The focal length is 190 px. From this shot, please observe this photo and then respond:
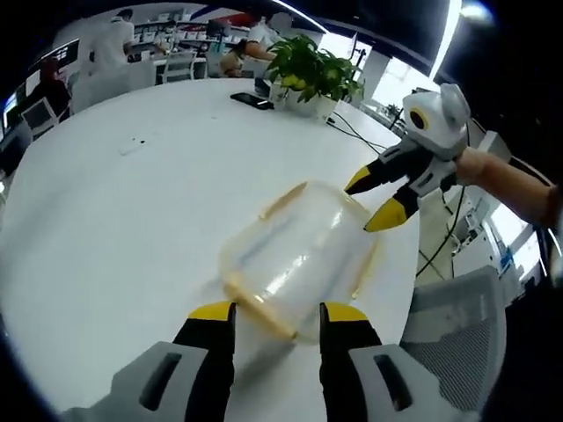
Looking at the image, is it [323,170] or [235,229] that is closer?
[235,229]

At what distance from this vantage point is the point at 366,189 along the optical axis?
0.760 ft

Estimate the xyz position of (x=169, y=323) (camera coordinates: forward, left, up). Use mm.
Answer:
(137, 107, -104)

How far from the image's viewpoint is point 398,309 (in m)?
0.222

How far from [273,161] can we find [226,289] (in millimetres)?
264

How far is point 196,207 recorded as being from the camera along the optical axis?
23.6 cm

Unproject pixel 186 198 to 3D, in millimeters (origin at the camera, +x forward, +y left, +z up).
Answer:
(240, 131, 28)

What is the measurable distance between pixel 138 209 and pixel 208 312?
0.662 ft

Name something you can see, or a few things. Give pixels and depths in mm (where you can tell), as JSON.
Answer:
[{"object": "clear plastic food container", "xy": [299, 256]}, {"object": "white table", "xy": [132, 229], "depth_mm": 182}, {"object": "grey mesh chair", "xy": [456, 324]}, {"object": "potted plant", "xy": [308, 66], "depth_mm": 475}, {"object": "dark phone", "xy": [252, 102], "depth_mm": 569}]

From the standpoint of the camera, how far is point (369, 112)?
260.1cm

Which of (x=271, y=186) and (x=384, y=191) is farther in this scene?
(x=384, y=191)

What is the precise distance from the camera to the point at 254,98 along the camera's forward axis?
595mm

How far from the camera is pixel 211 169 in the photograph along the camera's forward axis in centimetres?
29.3

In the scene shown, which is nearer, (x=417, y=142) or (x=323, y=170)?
(x=417, y=142)

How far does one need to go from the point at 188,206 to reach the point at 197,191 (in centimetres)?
3.2

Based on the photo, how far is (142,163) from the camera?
0.255 metres

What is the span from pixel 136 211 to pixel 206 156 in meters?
0.165

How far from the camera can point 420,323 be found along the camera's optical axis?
0.213m
